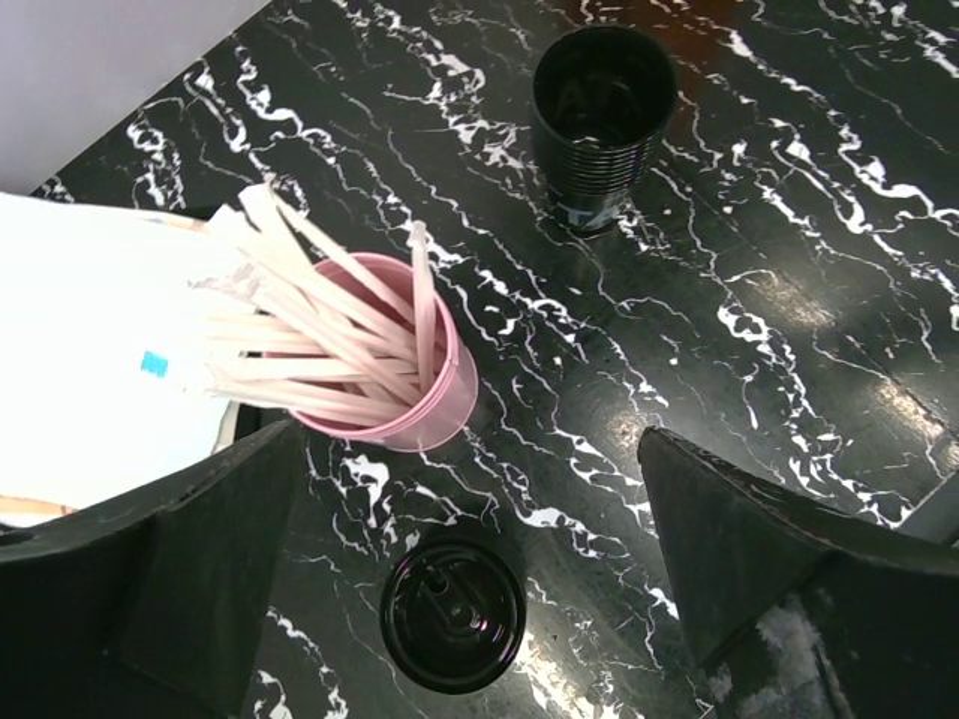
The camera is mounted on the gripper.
**What width must the gripper clear to close on the takeout coffee? Round it.**
4 inches

**What's the camera depth reading for the lidless black cup? Round it.**
16 inches

**How far are the lidless black cup at pixel (x=600, y=105) and the takeout coffee at pixel (x=451, y=614) from each other? Round it.**
14 inches

